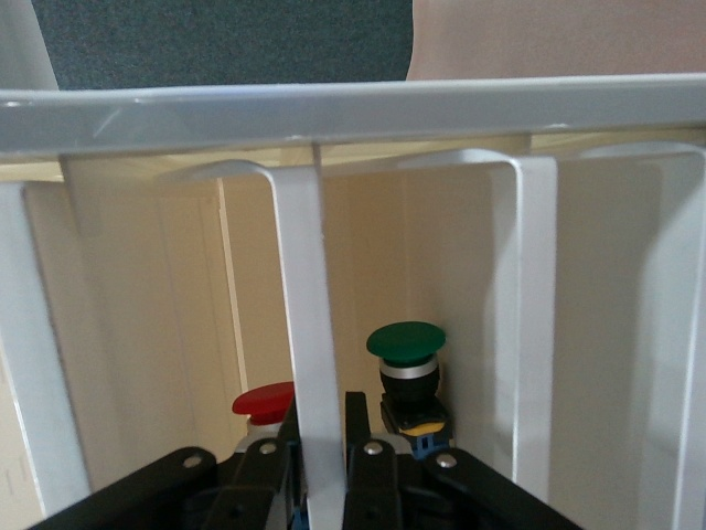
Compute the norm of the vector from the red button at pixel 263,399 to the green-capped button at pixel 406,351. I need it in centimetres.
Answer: About 6.9 centimetres
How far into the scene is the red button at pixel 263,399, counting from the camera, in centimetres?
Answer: About 18.9 centimetres
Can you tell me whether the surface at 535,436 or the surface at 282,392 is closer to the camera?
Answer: The surface at 535,436
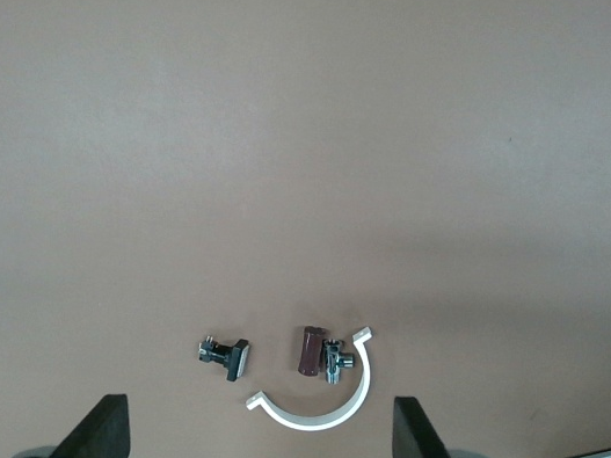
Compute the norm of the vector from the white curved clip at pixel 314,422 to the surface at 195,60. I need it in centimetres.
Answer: About 50.9 centimetres
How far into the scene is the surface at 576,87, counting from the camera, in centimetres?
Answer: About 58.1 centimetres
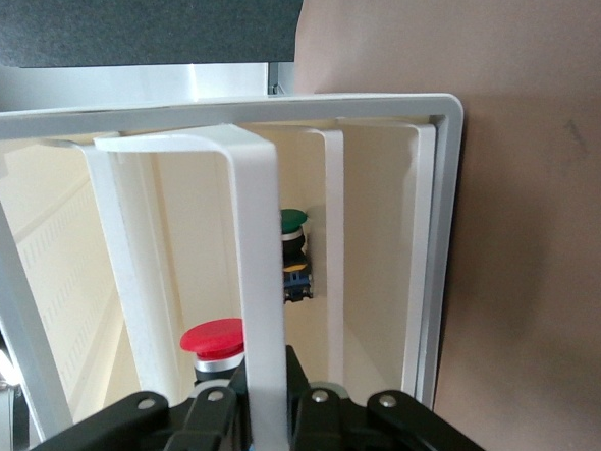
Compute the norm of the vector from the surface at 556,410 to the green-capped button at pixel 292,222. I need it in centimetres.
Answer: About 21.5 centimetres
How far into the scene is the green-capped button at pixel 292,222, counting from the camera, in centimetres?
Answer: About 33.3 centimetres
